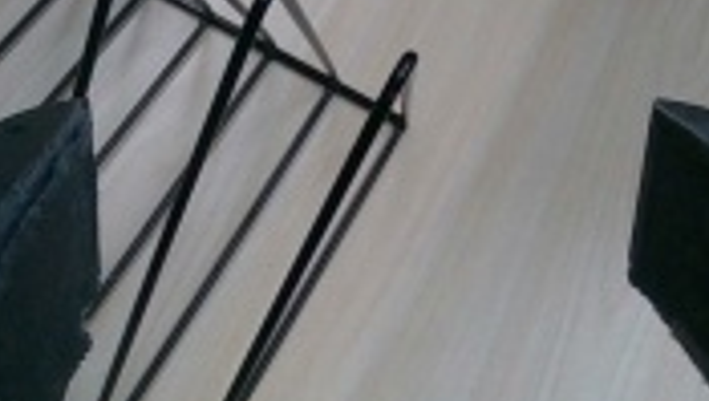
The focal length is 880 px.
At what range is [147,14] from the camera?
1.212 feet

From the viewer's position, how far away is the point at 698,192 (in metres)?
0.093

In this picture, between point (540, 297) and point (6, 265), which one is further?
point (540, 297)

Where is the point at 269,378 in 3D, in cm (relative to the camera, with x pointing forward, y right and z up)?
(32.2, -3.1, -6.3)

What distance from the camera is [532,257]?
0.362 m

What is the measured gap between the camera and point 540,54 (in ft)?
1.316

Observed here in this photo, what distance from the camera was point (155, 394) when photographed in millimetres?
312

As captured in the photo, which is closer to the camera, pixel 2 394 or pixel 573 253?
pixel 2 394

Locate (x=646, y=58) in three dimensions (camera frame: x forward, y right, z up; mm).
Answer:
(412, 134, 66)

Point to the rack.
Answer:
(95, 30)

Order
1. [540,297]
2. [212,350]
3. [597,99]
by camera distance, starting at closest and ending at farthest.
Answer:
[212,350] → [540,297] → [597,99]

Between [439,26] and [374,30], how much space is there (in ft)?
0.100

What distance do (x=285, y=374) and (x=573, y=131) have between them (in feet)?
0.540

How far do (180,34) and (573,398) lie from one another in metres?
0.214

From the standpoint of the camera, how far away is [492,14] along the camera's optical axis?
40.5 cm

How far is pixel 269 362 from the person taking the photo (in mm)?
324

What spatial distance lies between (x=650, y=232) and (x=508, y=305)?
25.3 cm

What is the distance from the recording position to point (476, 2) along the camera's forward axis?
406 mm
